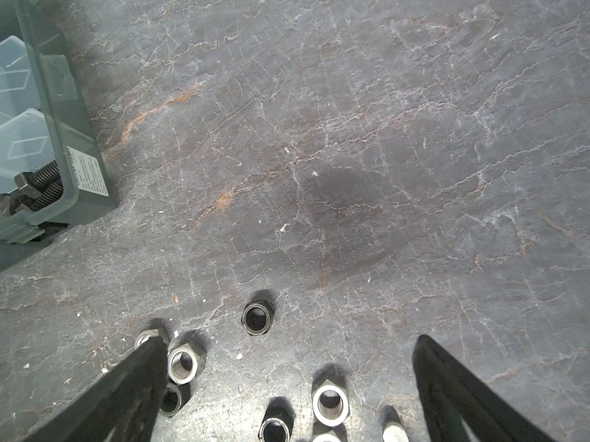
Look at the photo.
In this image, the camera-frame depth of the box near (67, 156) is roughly 7.1 in.
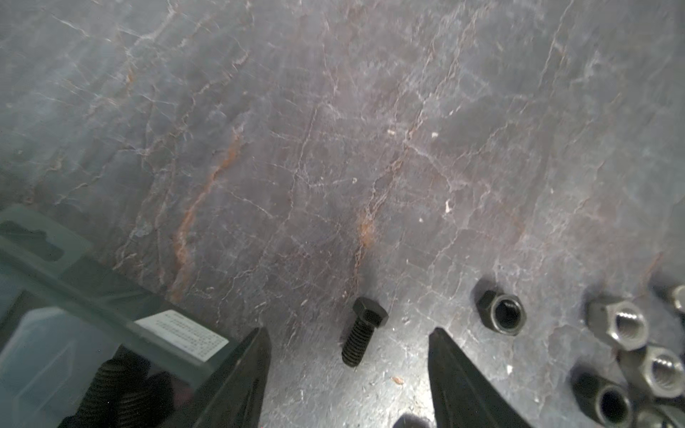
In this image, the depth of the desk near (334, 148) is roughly 6.3 in.
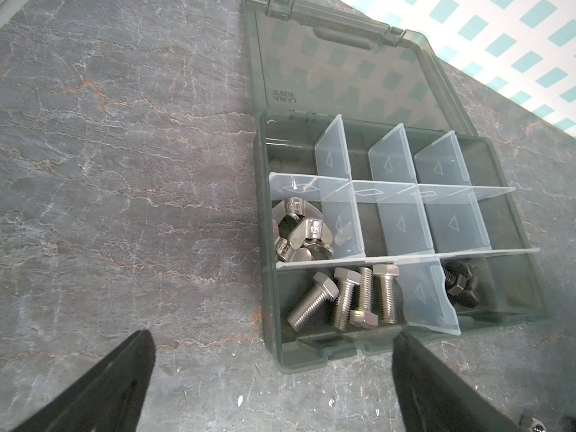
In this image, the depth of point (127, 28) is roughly 9.4 in.
